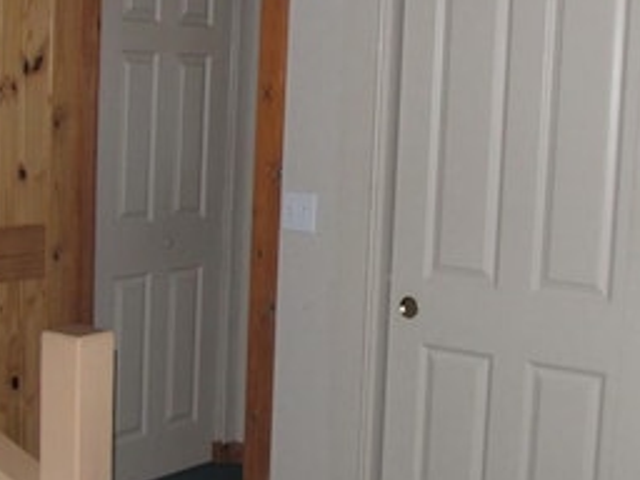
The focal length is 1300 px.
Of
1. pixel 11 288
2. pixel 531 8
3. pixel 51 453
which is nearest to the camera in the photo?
pixel 51 453

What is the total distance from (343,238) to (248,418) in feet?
2.06

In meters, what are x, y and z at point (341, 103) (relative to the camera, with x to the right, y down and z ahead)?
(0.06, -0.36, 3.46)

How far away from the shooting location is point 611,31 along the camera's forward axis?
3118 millimetres

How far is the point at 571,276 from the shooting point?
3207mm

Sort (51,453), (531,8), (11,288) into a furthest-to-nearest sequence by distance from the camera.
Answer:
(11,288) > (531,8) > (51,453)

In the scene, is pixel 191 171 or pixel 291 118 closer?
pixel 291 118

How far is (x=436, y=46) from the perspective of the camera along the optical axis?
11.0 feet

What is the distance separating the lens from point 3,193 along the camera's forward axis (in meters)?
3.77

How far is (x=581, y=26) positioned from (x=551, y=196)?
0.42 meters

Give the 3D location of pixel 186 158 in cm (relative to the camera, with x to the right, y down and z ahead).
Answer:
(-48, -29, 468)

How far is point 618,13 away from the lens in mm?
3107

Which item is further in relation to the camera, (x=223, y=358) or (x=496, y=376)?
(x=223, y=358)

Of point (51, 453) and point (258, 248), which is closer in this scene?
point (51, 453)

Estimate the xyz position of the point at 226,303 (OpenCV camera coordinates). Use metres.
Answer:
(-0.35, 0.24, 4.91)

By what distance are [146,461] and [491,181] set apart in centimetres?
193

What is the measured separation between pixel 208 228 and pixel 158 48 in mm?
710

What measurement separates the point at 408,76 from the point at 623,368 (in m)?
0.94

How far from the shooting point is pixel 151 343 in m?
4.61

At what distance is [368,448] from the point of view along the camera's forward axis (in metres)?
3.52

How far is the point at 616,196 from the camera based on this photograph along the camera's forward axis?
313 cm

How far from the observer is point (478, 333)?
133 inches

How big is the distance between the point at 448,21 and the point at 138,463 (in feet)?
6.82
